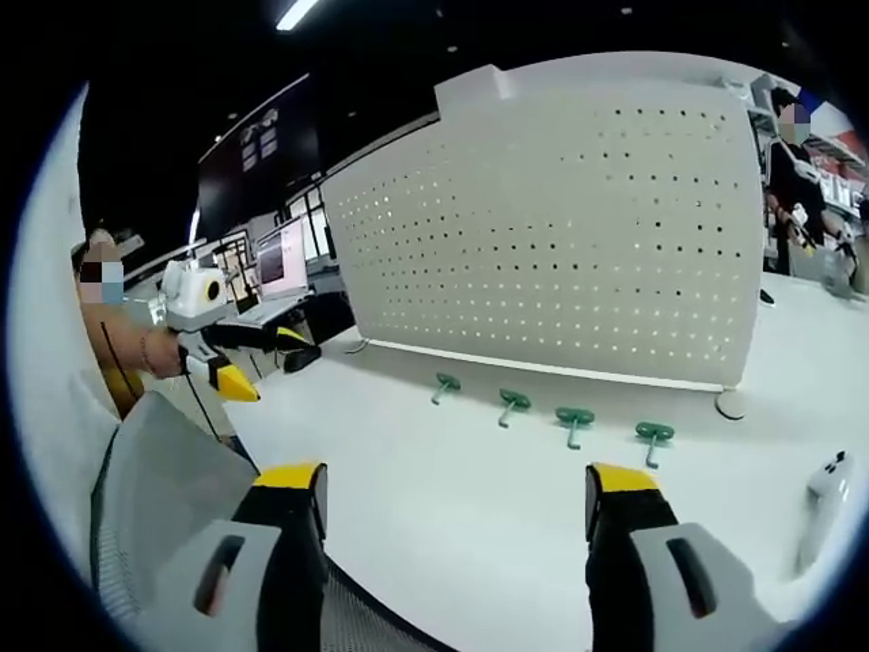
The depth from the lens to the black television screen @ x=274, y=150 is 57.7 centimeters.
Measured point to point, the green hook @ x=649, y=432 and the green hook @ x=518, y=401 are 16.4 centimeters apart.
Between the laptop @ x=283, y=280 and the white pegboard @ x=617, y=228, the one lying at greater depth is the laptop.
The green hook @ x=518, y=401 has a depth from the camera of 33.9 centimeters.
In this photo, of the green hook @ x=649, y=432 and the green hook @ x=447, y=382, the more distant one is the green hook @ x=447, y=382.
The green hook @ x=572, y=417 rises 1.7 centimeters from the table.
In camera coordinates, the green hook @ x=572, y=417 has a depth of 28.9 centimeters.
